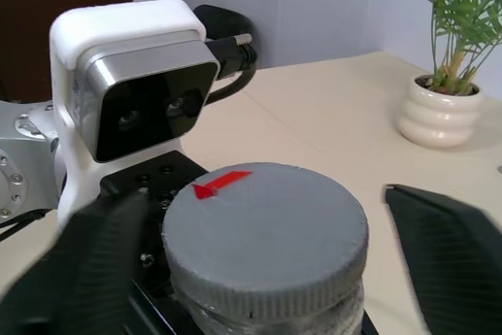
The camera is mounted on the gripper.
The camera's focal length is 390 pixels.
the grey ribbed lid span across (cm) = 4.3
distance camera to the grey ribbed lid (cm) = 7.7
